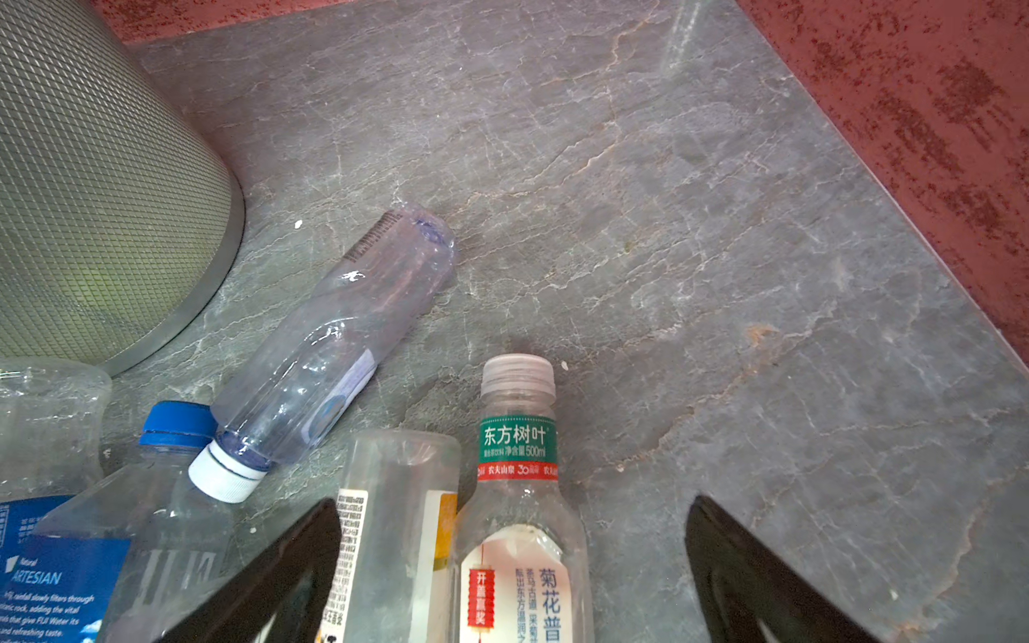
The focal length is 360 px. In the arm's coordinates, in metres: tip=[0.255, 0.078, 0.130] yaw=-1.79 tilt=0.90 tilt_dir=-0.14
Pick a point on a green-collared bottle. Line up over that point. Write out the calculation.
Green-collared bottle: at (520, 566)
Going straight down, the gripper lands at: (519, 507)
Error right in the picture: about 0.000 m
Error up in the picture: about -0.019 m
Picture right, in the arm's axes = (cos(yaw), sin(yaw)) = (cos(-1.79), sin(-1.79)) = (-0.217, -0.976)
Picture up, in the arm's axes = (-sin(yaw), cos(yaw)) = (0.976, -0.217)
Move = error right * picture right + error up * picture up = 0.000 * (-0.217, -0.976) + (-0.019) * (0.976, -0.217) = (-0.019, 0.004) m
New position = tip + move = (0.255, 0.078) + (-0.019, 0.004) = (0.236, 0.082) m
Length of the move = sqrt((-0.019)^2 + 0.004^2) = 0.019 m
Lined up before moving (within 0.02 m)? 0.019 < 0.02, so yes
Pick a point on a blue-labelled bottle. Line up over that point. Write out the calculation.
Blue-labelled bottle: at (280, 405)
Going straight down, the gripper lands at: (519, 507)
Error right in the picture: about -0.124 m
Error up in the picture: about 0.044 m
Picture right, in the arm's axes = (cos(yaw), sin(yaw)) = (cos(-1.79), sin(-1.79)) = (-0.217, -0.976)
Picture up, in the arm's axes = (-sin(yaw), cos(yaw)) = (0.976, -0.217)
Move = error right * picture right + error up * picture up = -0.124 * (-0.217, -0.976) + 0.044 * (0.976, -0.217) = (0.070, 0.111) m
New position = tip + move = (0.255, 0.078) + (0.070, 0.111) = (0.325, 0.189) m
Length of the move = sqrt(0.070^2 + 0.111^2) = 0.131 m
Lined up before moving (within 0.02 m)? 0.131 >= 0.02, so no
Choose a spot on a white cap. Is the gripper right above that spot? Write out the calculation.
White cap: at (220, 476)
Going straight down, the gripper lands at: (519, 507)
Error right in the picture: about -0.154 m
Error up in the picture: about 0.013 m
Picture right, in the arm's axes = (cos(yaw), sin(yaw)) = (cos(-1.79), sin(-1.79)) = (-0.217, -0.976)
Picture up, in the arm's axes = (-sin(yaw), cos(yaw)) = (0.976, -0.217)
Move = error right * picture right + error up * picture up = -0.154 * (-0.217, -0.976) + 0.013 * (0.976, -0.217) = (0.046, 0.147) m
New position = tip + move = (0.255, 0.078) + (0.046, 0.147) = (0.301, 0.225) m
Length of the move = sqrt(0.046^2 + 0.147^2) = 0.154 m
Lined up (within 0.02 m)? 0.154 >= 0.02, so no
